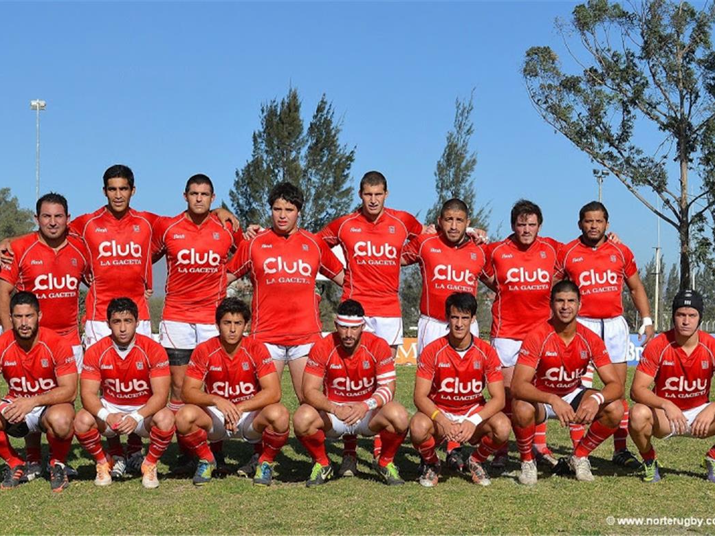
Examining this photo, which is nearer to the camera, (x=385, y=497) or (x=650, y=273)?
(x=385, y=497)

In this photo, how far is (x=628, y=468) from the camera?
26.7ft

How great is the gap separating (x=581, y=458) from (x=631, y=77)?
854 inches

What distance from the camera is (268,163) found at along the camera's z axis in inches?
1298

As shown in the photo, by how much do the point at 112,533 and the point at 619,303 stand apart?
16.9 feet

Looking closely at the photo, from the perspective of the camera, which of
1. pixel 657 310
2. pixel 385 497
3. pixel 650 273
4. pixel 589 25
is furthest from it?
pixel 650 273

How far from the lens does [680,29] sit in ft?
85.6

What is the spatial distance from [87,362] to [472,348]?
3125mm

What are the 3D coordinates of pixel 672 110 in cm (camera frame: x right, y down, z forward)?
(932, -466, 2668)

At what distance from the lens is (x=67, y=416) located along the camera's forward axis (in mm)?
7131

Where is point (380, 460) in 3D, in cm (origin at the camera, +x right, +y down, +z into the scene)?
(19, 158, 740)

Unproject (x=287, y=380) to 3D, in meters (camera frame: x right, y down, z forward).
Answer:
(-1.37, 2.19, 17.56)

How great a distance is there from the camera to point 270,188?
32.1 metres

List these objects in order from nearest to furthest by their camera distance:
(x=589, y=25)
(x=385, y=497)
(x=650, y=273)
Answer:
(x=385, y=497) < (x=589, y=25) < (x=650, y=273)

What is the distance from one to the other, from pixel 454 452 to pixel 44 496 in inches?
134

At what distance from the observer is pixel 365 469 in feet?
26.4

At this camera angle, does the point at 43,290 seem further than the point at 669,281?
No

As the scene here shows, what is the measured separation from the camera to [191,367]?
734cm

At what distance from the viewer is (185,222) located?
809 cm

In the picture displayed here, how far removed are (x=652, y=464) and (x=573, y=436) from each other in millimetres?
803

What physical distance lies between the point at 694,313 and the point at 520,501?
7.14 ft

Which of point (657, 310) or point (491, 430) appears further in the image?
point (657, 310)

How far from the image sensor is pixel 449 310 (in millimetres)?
7288
